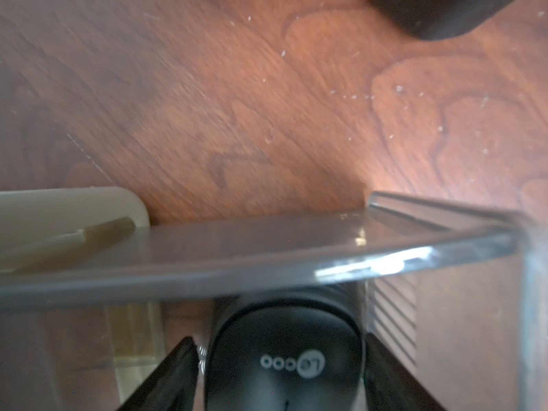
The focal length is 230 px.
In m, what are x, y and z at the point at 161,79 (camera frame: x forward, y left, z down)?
(0.107, 0.050, -0.053)

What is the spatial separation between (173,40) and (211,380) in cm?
12.8

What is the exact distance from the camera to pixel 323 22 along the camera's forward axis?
9.5 cm

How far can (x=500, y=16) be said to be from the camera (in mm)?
88

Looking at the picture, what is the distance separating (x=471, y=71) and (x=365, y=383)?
0.122m

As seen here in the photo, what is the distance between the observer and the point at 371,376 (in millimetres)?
80

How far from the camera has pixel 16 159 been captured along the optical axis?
0.121 meters

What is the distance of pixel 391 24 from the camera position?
0.092m

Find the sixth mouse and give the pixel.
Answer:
[284, 367]

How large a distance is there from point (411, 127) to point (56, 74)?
0.534 ft

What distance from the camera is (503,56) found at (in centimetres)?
8.9

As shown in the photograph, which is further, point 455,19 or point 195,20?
point 195,20

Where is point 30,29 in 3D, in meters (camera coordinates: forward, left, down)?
(0.111, 0.111, -0.075)

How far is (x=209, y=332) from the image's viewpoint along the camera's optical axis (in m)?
0.116

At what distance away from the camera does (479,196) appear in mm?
97

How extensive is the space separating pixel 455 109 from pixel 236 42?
0.313 feet
